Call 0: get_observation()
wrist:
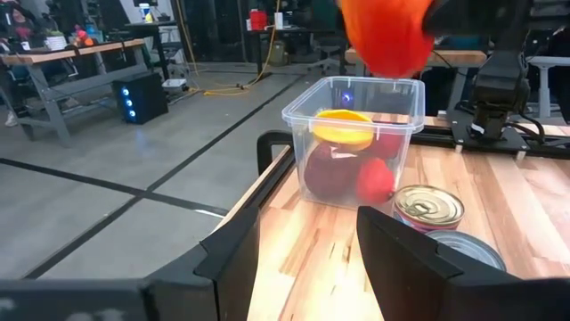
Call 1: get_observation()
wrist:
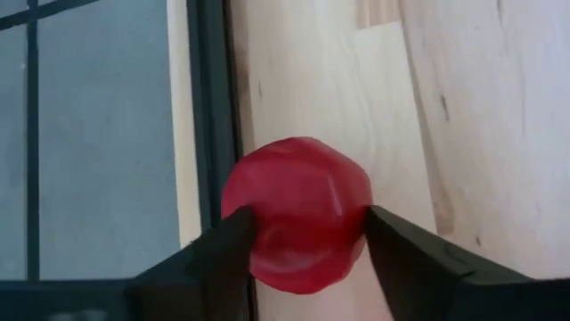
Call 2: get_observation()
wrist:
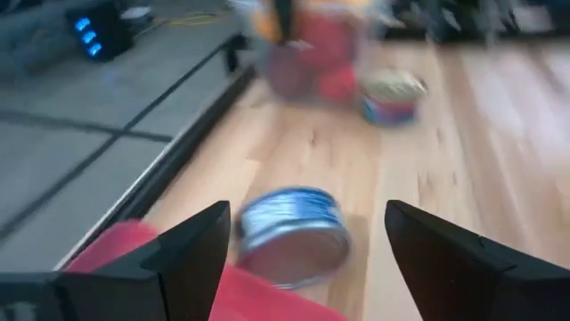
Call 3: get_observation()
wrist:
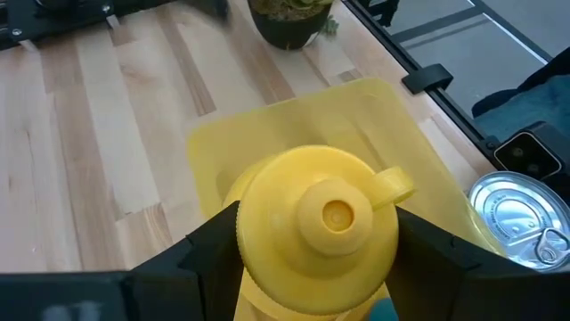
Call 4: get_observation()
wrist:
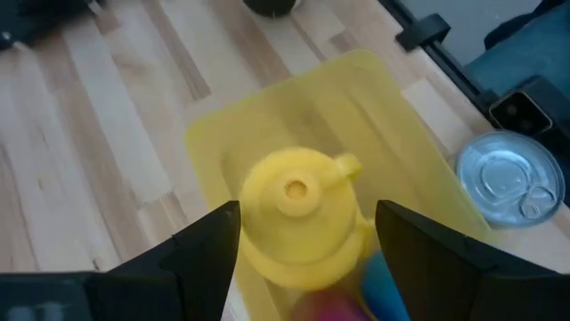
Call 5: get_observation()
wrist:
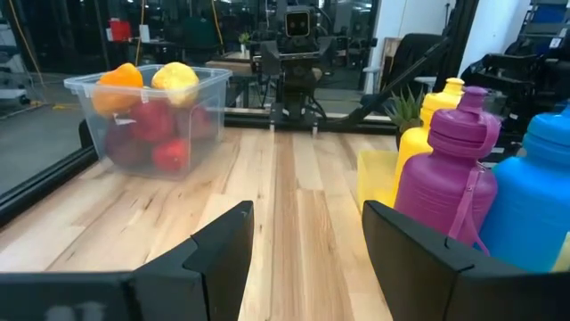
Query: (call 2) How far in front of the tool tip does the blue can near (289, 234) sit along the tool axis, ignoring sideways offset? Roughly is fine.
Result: Roughly 6 cm ahead of the tips.
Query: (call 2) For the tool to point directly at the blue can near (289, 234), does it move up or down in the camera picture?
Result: Down, in the image.
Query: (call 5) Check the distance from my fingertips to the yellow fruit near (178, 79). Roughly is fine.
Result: That's about 38 cm.
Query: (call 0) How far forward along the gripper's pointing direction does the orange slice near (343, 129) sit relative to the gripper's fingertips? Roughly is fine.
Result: It's 26 cm.
